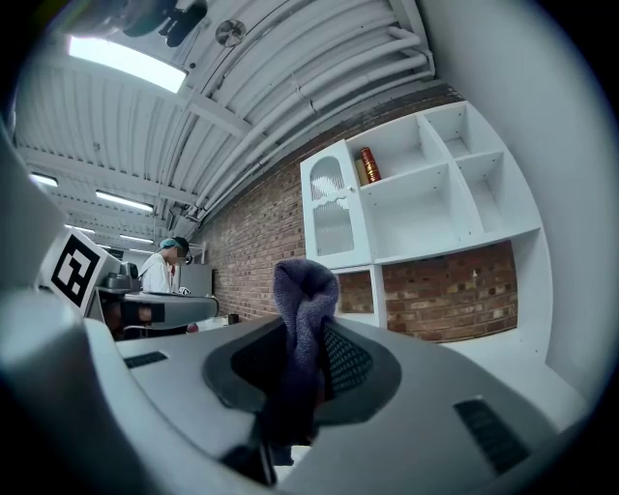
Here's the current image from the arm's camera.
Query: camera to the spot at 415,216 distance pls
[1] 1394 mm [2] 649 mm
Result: [2]
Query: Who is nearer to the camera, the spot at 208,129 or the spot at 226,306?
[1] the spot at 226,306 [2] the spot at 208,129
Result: [2]
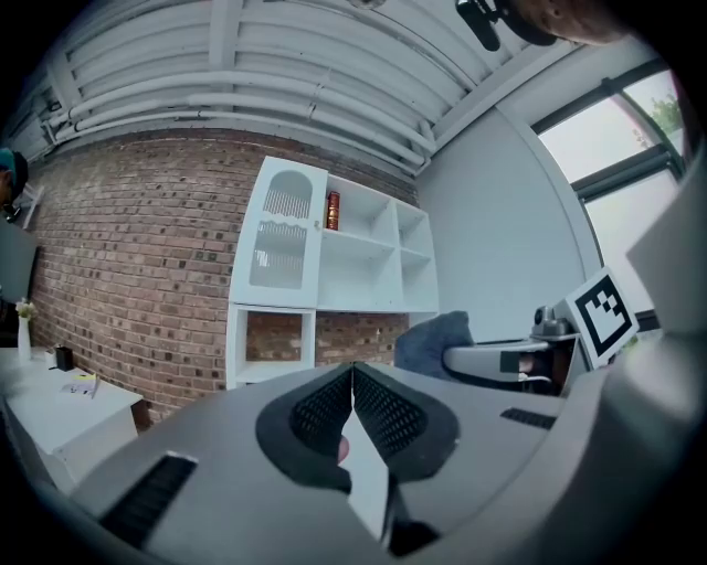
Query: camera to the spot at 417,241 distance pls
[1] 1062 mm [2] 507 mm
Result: [1]
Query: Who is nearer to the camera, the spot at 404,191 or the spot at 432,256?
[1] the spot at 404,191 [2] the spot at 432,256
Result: [2]
